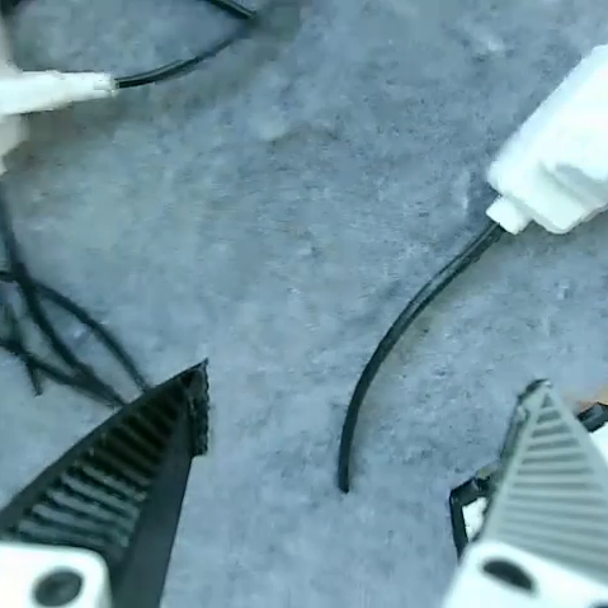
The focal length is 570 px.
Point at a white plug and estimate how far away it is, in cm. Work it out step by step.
Position in the image: (570, 164)
Endpoints: (564, 81), (564, 232)
Apparent size = 232 − 81 = 151 px
Physical size ≈ 4.4 cm
Depth = focal length × physical size / apparent size = 570 × 4.4 / 151 = 16.6 cm
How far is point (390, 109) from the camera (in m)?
0.19
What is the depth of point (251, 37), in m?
0.18
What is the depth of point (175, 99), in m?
0.19
